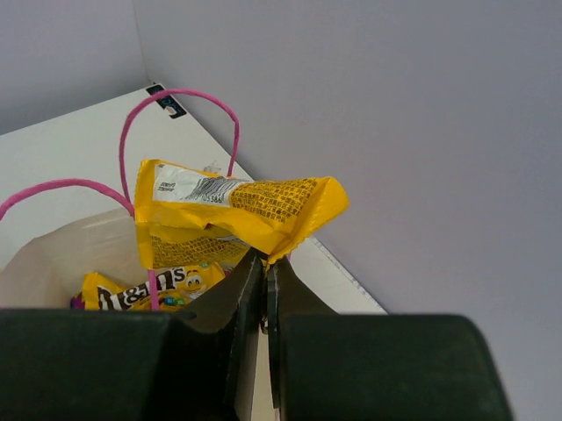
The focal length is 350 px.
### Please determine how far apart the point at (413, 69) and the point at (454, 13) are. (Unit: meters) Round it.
roughly 0.06 m

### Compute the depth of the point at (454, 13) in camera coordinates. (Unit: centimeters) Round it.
roughly 27 cm

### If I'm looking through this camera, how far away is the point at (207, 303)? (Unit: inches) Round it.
roughly 3 in

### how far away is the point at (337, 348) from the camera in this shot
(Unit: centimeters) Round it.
roughly 3 cm

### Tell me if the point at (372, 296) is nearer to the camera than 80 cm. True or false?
true

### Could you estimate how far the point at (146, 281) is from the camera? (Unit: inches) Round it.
roughly 12 in

